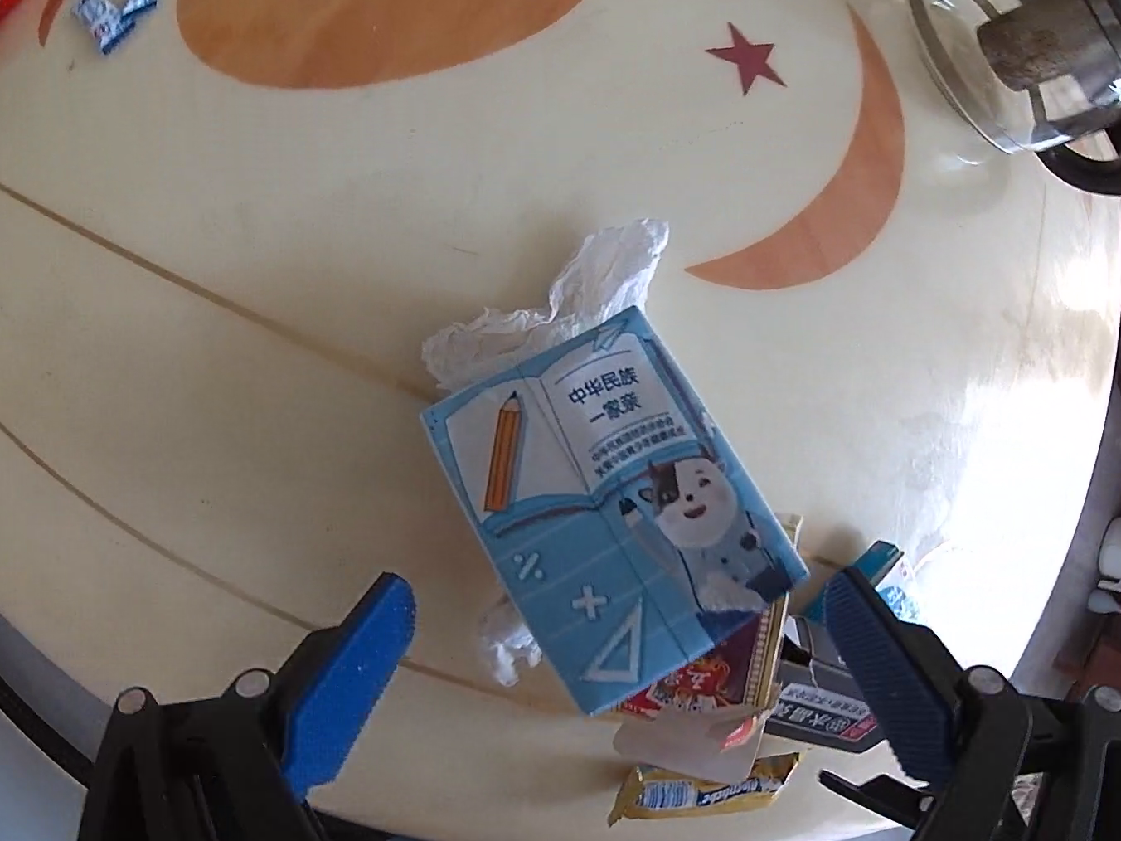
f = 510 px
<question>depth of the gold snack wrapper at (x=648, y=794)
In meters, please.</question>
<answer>I'd estimate 0.186 m.</answer>
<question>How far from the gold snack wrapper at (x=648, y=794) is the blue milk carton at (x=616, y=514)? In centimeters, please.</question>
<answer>I get 16.1 cm.</answer>
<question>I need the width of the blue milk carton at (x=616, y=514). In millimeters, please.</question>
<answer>61 mm</answer>
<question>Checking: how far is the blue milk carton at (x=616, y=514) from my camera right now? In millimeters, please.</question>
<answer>112 mm or so.</answer>
